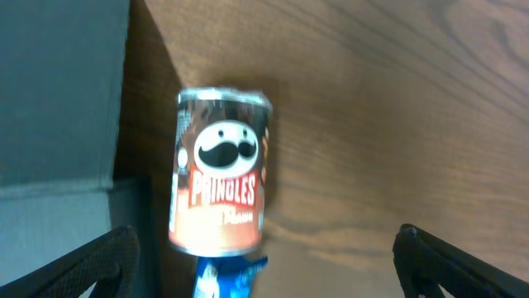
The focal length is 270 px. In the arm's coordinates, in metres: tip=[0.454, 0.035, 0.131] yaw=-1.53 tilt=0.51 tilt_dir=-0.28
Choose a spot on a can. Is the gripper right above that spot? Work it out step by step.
Can: pixel (220, 169)
Going straight down, the gripper lands at: (242, 209)
Offset right in the picture ≈ -0.014 m
Offset up in the picture ≈ 0.026 m
Picture right, in the arm's axes = (cos(yaw), sin(yaw)) = (cos(-1.53), sin(-1.53)) = (0.041, -0.999)
Picture up, in the arm's axes = (-sin(yaw), cos(yaw)) = (0.999, 0.041)
Move = offset right · picture right + offset up · picture up = -0.014 · (0.041, -0.999) + 0.026 · (0.999, 0.041) = (0.025, 0.015) m
Goal = tip + move = (0.454, 0.035) + (0.025, 0.015) = (0.479, 0.050) m
Length of the move = √(0.025² + 0.015²) = 0.029 m
Lined up (within 0.02 m)? 0.029 ≥ 0.02, so no
